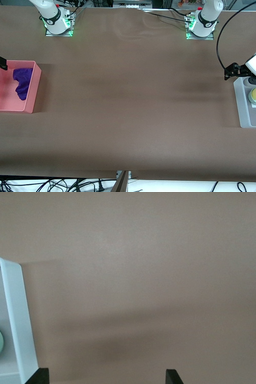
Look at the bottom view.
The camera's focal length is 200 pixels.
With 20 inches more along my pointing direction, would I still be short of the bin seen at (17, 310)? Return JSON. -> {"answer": false}
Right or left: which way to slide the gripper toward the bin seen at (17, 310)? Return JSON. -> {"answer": "left"}
